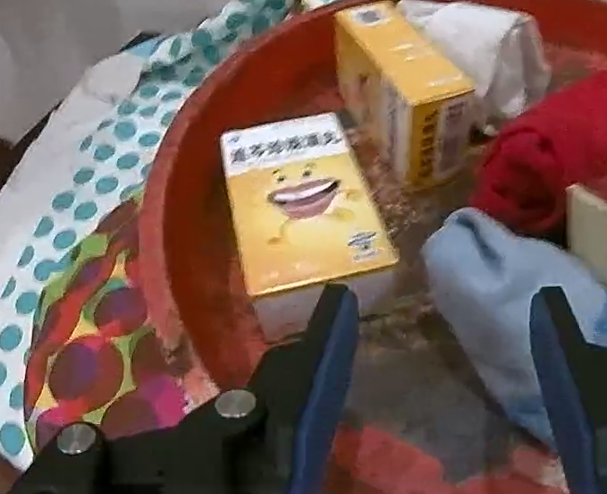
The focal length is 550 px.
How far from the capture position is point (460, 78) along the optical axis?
20.8cm

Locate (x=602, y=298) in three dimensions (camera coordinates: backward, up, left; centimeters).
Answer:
(-15.0, -1.9, -9.0)

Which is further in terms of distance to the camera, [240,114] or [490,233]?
[240,114]

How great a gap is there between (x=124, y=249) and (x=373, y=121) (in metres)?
0.131

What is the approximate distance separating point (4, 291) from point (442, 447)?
15.65 inches

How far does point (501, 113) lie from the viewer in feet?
0.807

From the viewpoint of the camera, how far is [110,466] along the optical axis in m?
0.080

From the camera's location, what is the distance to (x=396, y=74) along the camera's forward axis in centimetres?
21.4

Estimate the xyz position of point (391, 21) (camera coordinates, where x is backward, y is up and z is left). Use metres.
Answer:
(-0.242, 0.106, -0.039)

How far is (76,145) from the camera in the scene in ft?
1.762

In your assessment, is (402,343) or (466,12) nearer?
(402,343)

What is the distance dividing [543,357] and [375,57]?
161mm

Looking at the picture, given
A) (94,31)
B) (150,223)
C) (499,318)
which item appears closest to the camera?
(499,318)

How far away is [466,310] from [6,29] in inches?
40.25

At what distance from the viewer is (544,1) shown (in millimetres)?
290

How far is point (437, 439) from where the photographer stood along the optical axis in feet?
0.553

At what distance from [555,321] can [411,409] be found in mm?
90

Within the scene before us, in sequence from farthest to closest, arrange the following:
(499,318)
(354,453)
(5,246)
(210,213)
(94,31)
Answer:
(94,31) > (5,246) > (210,213) > (354,453) > (499,318)

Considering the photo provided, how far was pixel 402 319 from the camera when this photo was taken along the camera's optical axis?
7.87 inches

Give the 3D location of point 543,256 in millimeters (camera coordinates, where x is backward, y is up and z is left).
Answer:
(-155, -4, -72)

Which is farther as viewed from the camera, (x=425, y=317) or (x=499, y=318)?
(x=425, y=317)

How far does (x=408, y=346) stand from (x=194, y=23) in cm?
58.2

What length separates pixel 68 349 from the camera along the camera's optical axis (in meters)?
0.209
